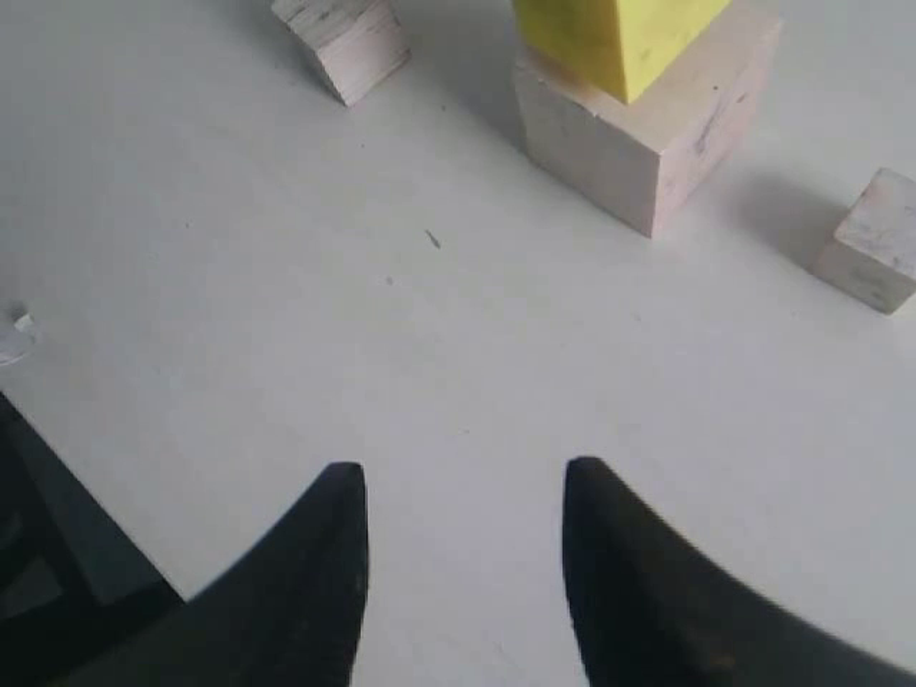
[request] From the camera's view, to catch the smallest cube seen at (866,261) before it topples sideways into the large block seen at (640,156), put the support on its left or right side?
[reply] left
[request] Does moving the large block seen at (640,156) a short way to the left in the image take it farther from the smallest cube seen at (866,261)?
[reply] yes
[request] Would shoving the yellow cube seen at (619,43) leftward bring it closer to the middle of the picture?
[reply] yes
[request] Taking the top-left corner as the origin, which would have the minimum y pixel coordinate, the yellow cube seen at (619,43) or the large block seen at (640,156)?
[reply] the yellow cube
